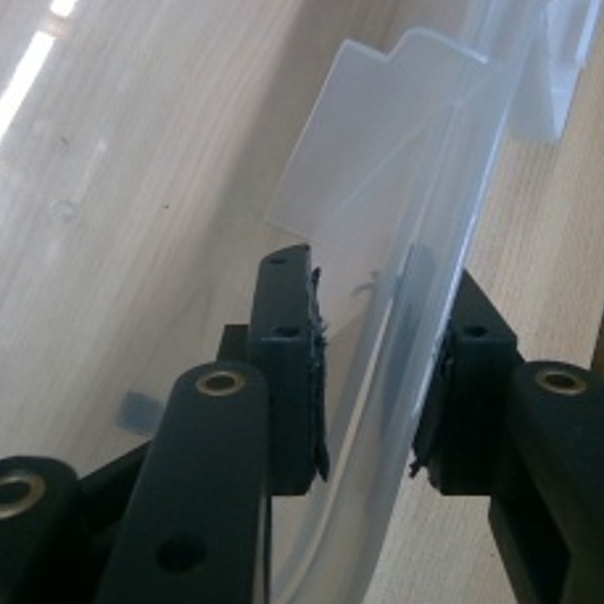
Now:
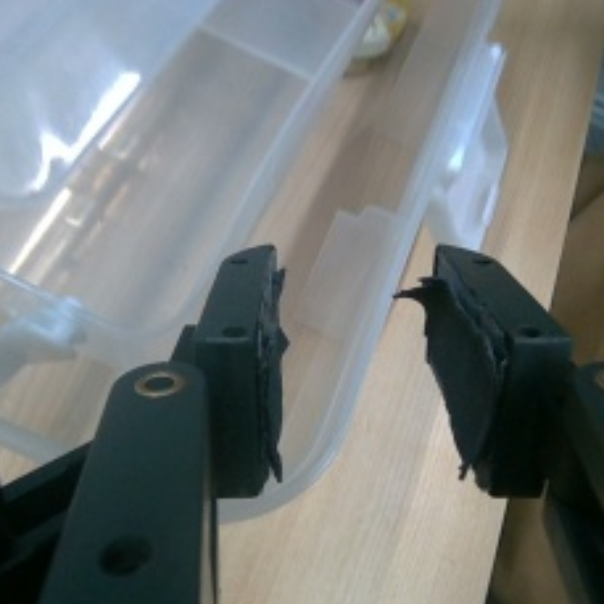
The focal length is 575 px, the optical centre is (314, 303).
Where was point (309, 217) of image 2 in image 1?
[285, 57]
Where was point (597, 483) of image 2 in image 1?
on the gripper
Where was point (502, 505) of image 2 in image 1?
hidden
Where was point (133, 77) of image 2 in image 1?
out of view
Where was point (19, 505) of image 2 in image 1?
on the gripper
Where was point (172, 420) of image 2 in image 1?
on the gripper
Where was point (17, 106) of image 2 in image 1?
out of view
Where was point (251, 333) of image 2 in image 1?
on the gripper
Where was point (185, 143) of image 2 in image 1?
out of view
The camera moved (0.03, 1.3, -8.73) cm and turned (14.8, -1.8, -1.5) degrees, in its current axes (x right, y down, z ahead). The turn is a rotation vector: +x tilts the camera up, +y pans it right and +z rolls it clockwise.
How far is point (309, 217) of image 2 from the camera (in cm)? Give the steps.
Same point in image 1: (285, 57)
Lens distortion: small
Corrected for the turn = (285, 57) rotated by (-14.8, 1.8, 1.5) degrees = (309, 218)
Parallax in y = 218 - 217 = 1 px, too small to triangulate
Depth ~ 28.1 cm
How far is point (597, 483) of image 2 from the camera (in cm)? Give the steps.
Same point in image 1: it moves with the camera, so can't triangulate
Depth ~ 6.2 cm
